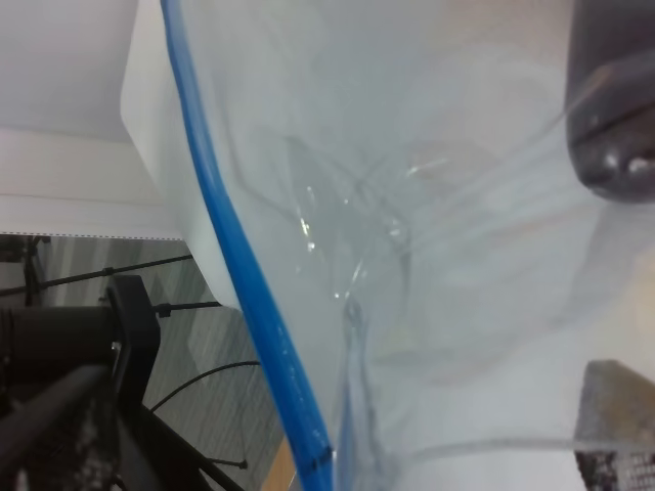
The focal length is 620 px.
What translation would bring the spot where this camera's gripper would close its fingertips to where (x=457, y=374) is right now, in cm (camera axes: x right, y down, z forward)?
(5.6, 2.9, 16.8)

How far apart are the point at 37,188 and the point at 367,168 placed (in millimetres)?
1482

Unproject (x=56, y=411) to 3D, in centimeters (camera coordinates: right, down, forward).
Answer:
(-4.5, 2.7, 10.4)

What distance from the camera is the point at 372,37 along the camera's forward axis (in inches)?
13.88

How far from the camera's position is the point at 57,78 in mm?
958

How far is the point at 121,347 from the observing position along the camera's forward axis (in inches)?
22.88

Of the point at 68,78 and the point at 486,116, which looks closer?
the point at 486,116

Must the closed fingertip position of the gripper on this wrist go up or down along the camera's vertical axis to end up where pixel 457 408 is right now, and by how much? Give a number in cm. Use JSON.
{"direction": "down", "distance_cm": 4.4}

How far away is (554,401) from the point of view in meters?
0.251

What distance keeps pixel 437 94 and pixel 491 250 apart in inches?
3.38

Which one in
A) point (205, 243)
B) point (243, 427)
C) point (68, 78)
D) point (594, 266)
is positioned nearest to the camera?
point (594, 266)

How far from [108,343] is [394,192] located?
1.219 feet

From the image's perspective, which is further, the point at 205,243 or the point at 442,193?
the point at 205,243

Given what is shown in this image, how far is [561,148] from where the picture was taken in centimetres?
26.2

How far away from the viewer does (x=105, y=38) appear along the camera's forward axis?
0.889 meters

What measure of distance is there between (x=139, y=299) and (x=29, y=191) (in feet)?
3.868

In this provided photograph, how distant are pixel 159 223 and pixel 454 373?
168.5 centimetres

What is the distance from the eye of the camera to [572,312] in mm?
249

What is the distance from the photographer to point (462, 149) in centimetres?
30.1

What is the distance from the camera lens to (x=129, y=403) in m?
0.611

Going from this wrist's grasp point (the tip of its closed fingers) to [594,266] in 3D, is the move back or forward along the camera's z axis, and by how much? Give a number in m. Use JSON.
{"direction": "forward", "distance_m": 0.124}

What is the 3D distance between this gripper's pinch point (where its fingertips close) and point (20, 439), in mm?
55

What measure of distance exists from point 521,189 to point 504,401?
9.2 centimetres

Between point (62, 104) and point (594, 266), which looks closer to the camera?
point (594, 266)

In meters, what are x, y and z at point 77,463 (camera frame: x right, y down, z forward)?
(-0.045, 0.038, 0.111)

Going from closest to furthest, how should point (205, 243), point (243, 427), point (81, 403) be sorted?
point (81, 403) → point (205, 243) → point (243, 427)

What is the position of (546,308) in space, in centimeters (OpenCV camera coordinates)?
(8.9, 2.5, 25.8)
